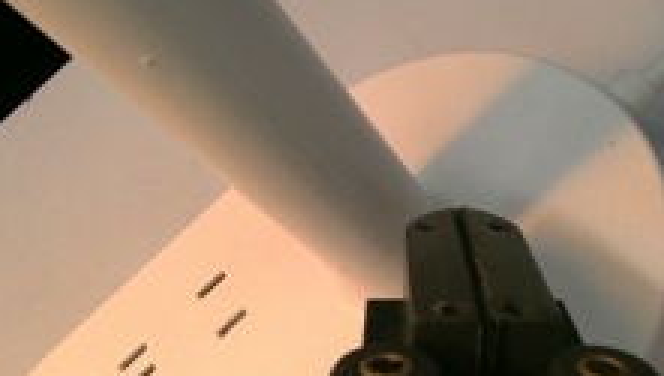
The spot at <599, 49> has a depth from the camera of 6.7 inches.
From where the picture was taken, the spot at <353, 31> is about 8.9 inches away.
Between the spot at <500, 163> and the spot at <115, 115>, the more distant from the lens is the spot at <115, 115>.
